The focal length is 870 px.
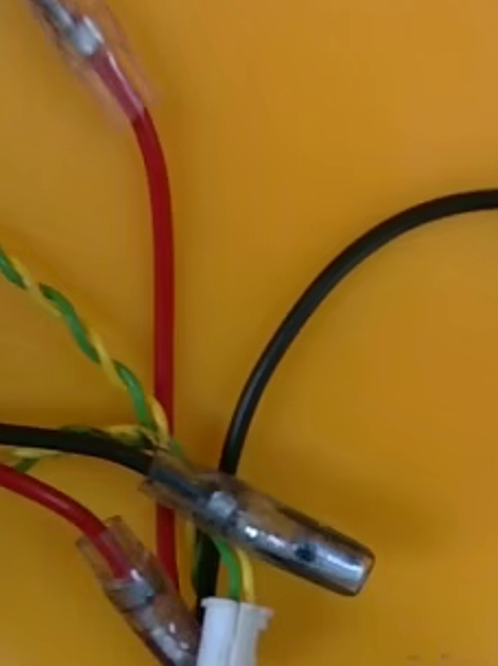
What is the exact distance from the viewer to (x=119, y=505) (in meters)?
0.089

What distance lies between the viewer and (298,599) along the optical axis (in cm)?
9.1

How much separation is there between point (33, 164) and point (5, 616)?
0.048 meters

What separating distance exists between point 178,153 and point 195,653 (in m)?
0.048

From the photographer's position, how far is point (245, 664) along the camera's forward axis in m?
0.081

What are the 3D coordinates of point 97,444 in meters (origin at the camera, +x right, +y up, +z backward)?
(-0.014, -0.011, -0.082)

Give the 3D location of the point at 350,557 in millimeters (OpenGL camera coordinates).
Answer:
(9, -21, -78)

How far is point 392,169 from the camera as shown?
0.081 m

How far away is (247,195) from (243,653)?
44 millimetres

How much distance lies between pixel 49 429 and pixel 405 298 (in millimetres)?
37

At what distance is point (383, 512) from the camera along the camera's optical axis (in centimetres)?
8.9

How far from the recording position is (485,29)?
0.256 feet

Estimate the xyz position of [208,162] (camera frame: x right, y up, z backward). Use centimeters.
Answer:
(-0.4, 1.6, -8.2)

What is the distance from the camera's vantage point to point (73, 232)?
83mm

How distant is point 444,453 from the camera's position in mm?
87

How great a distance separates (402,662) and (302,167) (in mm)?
55

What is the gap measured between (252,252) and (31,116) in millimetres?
24

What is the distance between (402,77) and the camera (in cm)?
7.9
